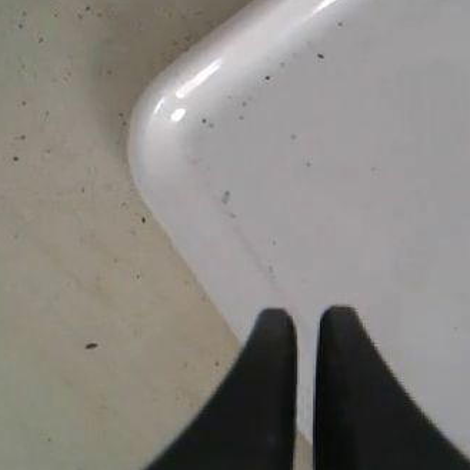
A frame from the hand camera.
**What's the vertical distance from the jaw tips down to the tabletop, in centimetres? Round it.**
12 cm

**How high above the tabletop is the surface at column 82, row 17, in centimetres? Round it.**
0 cm

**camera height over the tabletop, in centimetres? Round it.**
23 cm

